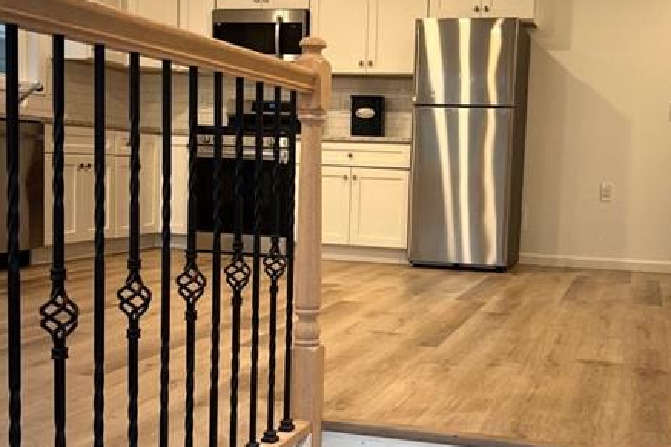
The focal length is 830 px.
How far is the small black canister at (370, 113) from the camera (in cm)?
582.4
